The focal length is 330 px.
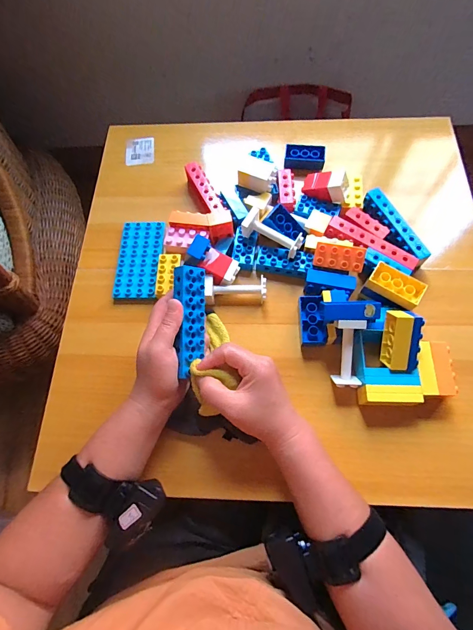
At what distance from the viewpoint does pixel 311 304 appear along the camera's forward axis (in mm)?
442

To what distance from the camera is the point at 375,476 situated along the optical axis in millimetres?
380

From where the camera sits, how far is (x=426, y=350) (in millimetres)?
402

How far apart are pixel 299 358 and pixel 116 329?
10.00 inches

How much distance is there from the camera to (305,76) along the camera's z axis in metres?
0.921

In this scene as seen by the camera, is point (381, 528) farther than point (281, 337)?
No

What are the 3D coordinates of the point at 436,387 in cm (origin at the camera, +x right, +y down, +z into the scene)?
(23.1, 8.4, 38.6)

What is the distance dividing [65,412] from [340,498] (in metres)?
0.343

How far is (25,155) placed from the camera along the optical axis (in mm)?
854

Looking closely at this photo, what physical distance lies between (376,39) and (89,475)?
115.0cm

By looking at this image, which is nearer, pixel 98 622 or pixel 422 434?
pixel 98 622

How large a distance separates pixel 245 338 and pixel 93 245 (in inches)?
11.18

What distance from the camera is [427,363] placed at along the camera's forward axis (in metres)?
0.397

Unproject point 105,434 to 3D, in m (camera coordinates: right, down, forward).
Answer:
(-0.140, 0.128, 0.356)

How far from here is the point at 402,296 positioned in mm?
411

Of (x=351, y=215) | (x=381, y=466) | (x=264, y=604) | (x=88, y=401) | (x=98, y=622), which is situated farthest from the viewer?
(x=351, y=215)

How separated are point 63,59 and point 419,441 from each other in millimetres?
1134

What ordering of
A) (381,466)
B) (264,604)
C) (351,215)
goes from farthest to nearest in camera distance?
1. (351,215)
2. (381,466)
3. (264,604)

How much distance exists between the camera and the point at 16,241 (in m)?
0.673

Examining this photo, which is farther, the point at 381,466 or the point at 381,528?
the point at 381,466

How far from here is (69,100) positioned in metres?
0.891

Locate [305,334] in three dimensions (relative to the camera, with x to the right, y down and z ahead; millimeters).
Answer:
(91, 26, 437)

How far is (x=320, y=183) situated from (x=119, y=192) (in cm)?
32.8
